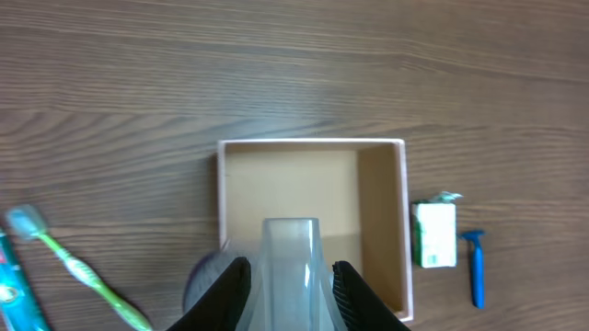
<question>Is pixel (x=16, y=28) at less than 20 inches from the camera? Write 1 for yes and 0 for no.</question>
<answer>1</answer>
<question>Check: pixel (x=64, y=203) nearer than 30 inches to camera? Write 1 for yes and 0 for no.</question>
<answer>1</answer>
<question>checking depth order, pixel (x=314, y=96) or pixel (x=124, y=109) nearer the camera?</question>
<answer>pixel (x=124, y=109)</answer>
<question>depth of pixel (x=522, y=92)
No need to be exact.</question>
<answer>about 19 inches</answer>
<question>Next: pixel (x=188, y=243) or pixel (x=570, y=241), which is closer to the camera?</question>
<answer>pixel (x=188, y=243)</answer>
<question>If I drew a straight line from pixel (x=16, y=28) to pixel (x=314, y=96), how long would it be? No need to be exact.</question>
<answer>about 13 inches</answer>
<question>Distance, pixel (x=124, y=109) to pixel (x=188, y=243)? No need to be exact.</question>
<answer>about 7 inches</answer>
